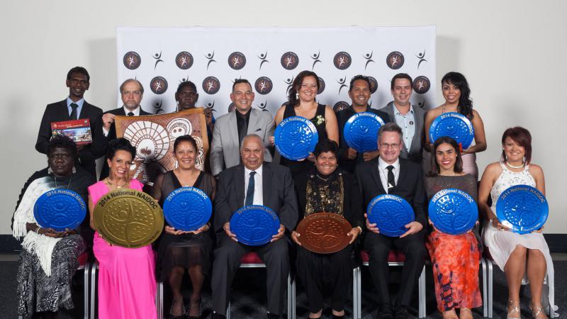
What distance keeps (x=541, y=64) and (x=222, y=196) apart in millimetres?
3646

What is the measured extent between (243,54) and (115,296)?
8.44 feet

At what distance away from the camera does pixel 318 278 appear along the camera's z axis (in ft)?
12.9

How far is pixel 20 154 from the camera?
5961mm

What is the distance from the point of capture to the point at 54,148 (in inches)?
163

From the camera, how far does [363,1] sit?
5.87 m

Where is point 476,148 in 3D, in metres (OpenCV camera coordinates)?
(1.49, -0.08, 4.63)

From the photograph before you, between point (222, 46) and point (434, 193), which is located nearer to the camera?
point (434, 193)

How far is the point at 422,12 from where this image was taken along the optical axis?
5.86 m

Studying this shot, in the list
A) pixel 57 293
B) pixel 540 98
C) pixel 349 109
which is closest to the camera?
pixel 57 293

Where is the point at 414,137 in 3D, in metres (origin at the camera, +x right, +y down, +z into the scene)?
(1.04, -0.17, 4.79)

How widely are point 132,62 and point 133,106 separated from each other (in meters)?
0.82

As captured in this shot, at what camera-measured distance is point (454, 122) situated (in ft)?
14.6

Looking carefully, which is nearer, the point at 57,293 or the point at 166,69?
the point at 57,293

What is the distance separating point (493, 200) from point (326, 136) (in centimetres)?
130

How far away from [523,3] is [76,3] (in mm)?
4343

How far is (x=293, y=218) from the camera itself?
13.3ft

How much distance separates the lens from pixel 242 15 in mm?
5863

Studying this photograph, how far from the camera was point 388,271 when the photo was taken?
3.93 metres

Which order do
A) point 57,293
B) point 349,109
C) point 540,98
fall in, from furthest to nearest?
point 540,98, point 349,109, point 57,293

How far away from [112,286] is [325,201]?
1.49 metres

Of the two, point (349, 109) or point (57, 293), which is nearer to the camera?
point (57, 293)

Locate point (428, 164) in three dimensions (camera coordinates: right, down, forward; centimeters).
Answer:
(129, 4, 536)
